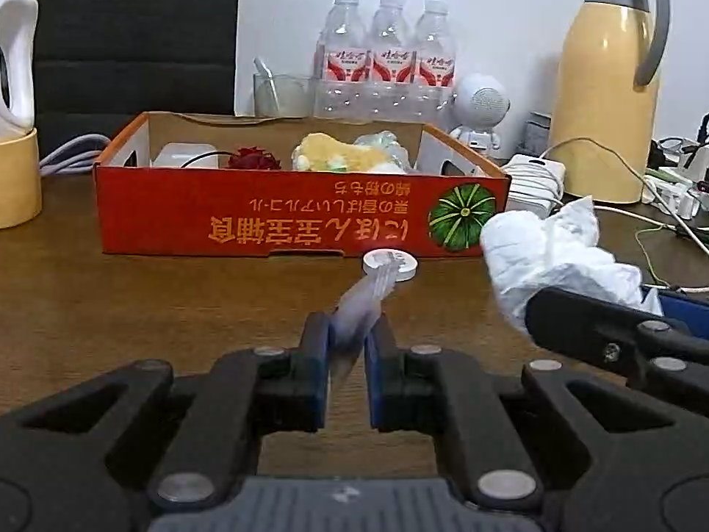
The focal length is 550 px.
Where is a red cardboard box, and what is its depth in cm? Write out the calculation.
Location: (189, 211)
Opposite edges: (94, 182), (507, 188)
Size in pixels = sqrt((507 - 94)**2 + (188 - 182)**2) = 413 px
True size ~ 32.0 cm
Depth = focal length * true size / size in pixels = 550 * 32.0 / 413 = 42.6 cm
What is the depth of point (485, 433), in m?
0.070
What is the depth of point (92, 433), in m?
0.066
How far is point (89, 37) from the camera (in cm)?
56.8
